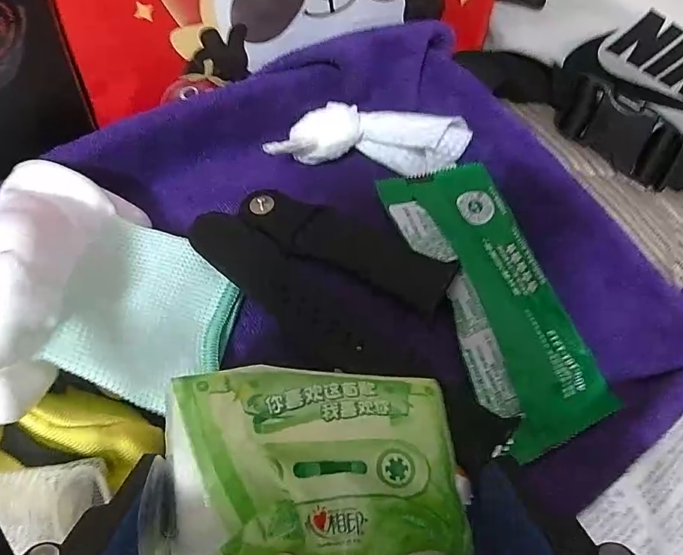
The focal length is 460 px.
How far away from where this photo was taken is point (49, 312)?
10.7 centimetres

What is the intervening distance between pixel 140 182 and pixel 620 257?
20.4 cm

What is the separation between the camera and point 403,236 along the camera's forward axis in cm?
18.3

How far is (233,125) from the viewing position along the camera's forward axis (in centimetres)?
19.8

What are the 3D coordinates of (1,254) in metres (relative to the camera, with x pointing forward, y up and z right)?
(0.099, 0.009, -0.089)

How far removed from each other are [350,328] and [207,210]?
0.085 m

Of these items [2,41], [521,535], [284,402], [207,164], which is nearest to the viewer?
[521,535]

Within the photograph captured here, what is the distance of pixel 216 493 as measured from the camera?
0.091 meters

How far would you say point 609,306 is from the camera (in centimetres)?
16.3

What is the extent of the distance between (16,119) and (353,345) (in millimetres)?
176

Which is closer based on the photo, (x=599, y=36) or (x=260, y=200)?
(x=260, y=200)

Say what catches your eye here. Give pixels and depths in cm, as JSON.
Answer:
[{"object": "yellow cloth", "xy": [74, 432], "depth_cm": 10.4}, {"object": "green tissue pack", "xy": [318, 481], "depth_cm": 9.7}, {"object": "knotted white cloth", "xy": [374, 134], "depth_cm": 20.3}, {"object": "purple towel", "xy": [621, 267], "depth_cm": 16.1}, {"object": "black strap", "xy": [329, 260], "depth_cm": 17.7}, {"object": "long green sachet", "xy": [502, 305], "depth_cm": 16.8}]

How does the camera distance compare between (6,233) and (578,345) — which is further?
(578,345)

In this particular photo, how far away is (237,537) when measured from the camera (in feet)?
0.284

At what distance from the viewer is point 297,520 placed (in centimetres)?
9.1

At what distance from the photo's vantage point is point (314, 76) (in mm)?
201

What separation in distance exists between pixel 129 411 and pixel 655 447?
196mm

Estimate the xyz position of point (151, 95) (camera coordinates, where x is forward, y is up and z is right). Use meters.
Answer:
(0.188, 0.085, -0.085)
